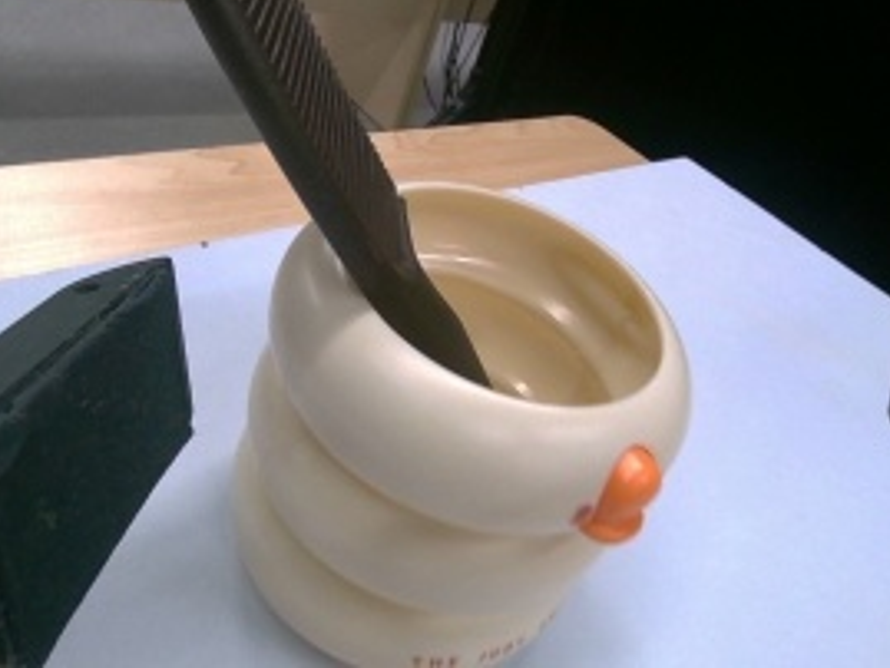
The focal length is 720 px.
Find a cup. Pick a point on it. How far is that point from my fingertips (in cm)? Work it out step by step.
Where the fingertips would meet: pixel (526, 284), depth ≈ 11.2 cm
Cup: pixel (441, 494), depth ≈ 14.1 cm
Forward = object depth − fingertip depth = 14.1 − 11.2 = 2.9 cm
Right of the fingertips ≈ -1.4 cm
Down from the fingertips ≈ 4.2 cm
Straight-line distance = √(forward² + right² + down²) = √(2.9² + (-1.4)² + 4.2²) = 5.3 cm
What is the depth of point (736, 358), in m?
0.36
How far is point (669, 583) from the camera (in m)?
0.24
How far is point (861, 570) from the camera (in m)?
0.27
